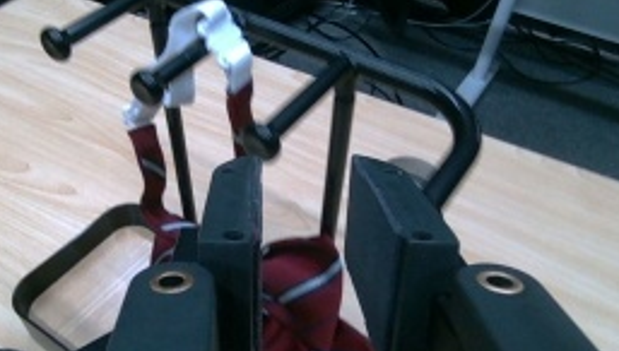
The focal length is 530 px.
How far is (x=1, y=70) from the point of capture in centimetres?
47.7

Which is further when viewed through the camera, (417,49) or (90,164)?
(417,49)

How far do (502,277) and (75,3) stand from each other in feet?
2.065

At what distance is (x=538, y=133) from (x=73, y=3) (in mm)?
1293

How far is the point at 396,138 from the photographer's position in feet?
1.472

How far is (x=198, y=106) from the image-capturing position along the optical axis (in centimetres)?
45.9

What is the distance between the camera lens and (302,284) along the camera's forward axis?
0.792ft

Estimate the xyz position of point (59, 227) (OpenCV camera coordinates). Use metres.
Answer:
(-0.174, 0.036, 0.347)

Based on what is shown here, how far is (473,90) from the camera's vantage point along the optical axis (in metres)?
1.577

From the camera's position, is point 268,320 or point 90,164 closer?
point 268,320

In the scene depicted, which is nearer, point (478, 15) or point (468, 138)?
point (468, 138)

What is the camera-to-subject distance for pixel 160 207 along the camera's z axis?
0.286 m

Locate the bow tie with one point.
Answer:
(299, 344)

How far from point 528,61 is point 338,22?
64.4 centimetres

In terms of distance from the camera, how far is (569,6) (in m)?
1.449

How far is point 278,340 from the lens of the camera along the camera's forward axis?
0.269 m

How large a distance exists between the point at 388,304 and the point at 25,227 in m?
0.337

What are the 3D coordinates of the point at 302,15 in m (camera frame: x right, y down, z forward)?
(-0.030, -0.571, 1.881)
